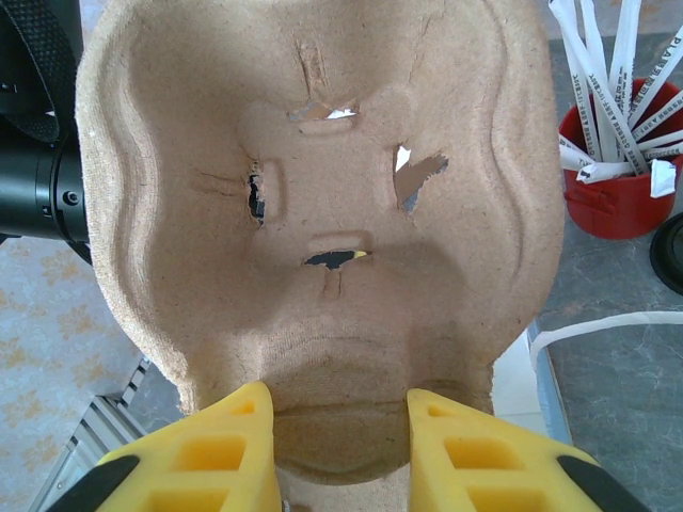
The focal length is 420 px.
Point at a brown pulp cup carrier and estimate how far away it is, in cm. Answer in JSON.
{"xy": [321, 213], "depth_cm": 12.3}
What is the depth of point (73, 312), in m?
0.641
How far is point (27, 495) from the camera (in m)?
0.658
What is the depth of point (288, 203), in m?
0.123
